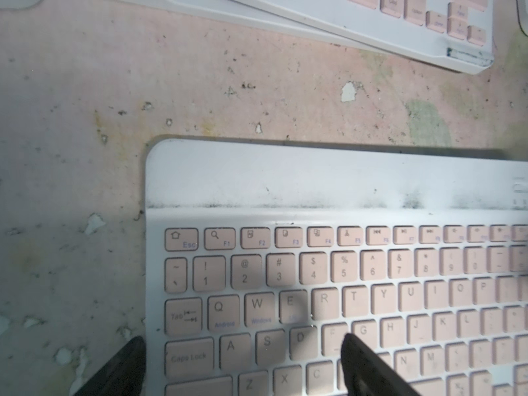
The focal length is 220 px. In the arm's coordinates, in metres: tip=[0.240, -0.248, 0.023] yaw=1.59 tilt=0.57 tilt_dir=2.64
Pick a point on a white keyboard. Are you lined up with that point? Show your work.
White keyboard: at (302, 245)
Where the gripper would land: (246, 331)
Offset right in the picture ≈ 0.027 m
Offset up in the picture ≈ 0.033 m
Picture right, in the arm's axes = (cos(yaw), sin(yaw)) = (cos(1.59), sin(1.59)) = (-0.019, 1.000)
Picture up, in the arm's axes = (-sin(yaw), cos(yaw)) = (-1.000, -0.019)
Move = offset right · picture right + offset up · picture up = 0.027 · (-0.019, 1.000) + 0.033 · (-1.000, -0.019) = (-0.034, 0.026) m
Target = tip + move = (0.240, -0.248) + (-0.034, 0.026) = (0.206, -0.222) m
Distance to move = √((-0.034)² + 0.026²) = 0.043 m
Lined up (within 0.02 m)? 0.043 ≥ 0.02, so no
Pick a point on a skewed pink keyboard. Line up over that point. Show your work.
Skewed pink keyboard: at (443, 294)
Where the gripper would land: (246, 331)
Offset right in the picture ≈ 0.107 m
Offset up in the picture ≈ 0.006 m
Picture right, in the arm's axes = (cos(yaw), sin(yaw)) = (cos(1.59), sin(1.59)) = (-0.019, 1.000)
Picture up, in the arm's axes = (-sin(yaw), cos(yaw)) = (-1.000, -0.019)
Move = offset right · picture right + offset up · picture up = 0.107 · (-0.019, 1.000) + 0.006 · (-1.000, -0.019) = (-0.008, 0.107) m
Target = tip + move = (0.240, -0.248) + (-0.008, 0.107) = (0.232, -0.141) m
Distance to move = √((-0.008)² + 0.107²) = 0.107 m
Lined up before the move (within 0.02 m)? 0.107 ≥ 0.02, so no
